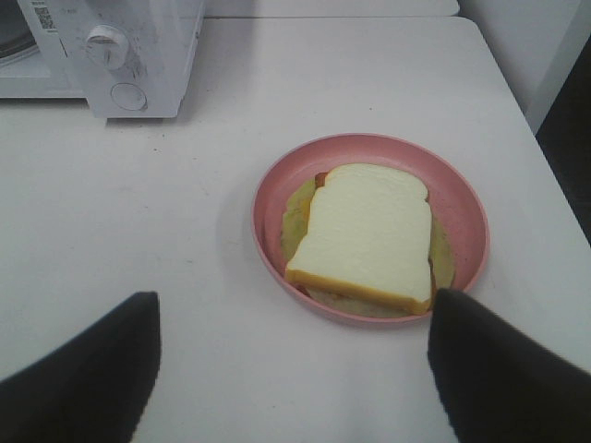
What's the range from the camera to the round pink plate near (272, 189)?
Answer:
17.8 in.
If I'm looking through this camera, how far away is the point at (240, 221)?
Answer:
17.6 in.
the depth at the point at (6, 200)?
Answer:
18.3 in.
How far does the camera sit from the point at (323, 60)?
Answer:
24.5 in.
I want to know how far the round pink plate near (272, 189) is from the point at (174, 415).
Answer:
8.4 in.
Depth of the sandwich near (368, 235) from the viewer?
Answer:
14.7 in.
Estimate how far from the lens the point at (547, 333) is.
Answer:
14.8 in.
